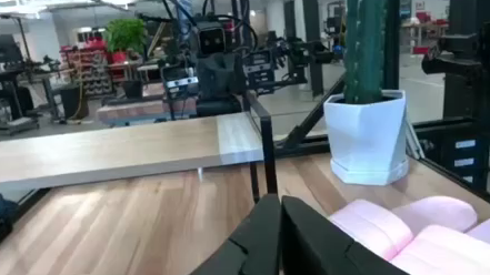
Query: Considering only the image's vertical axis, to reach the plank at <92, 156>, which way does the pink slide at <436, 260> need to move?
Result: Up.
Query: Which way along the image's horizontal axis does the pink slide at <436, 260> need to go to meet the plank at <92, 156>? Reply with left or right.
Result: Left.
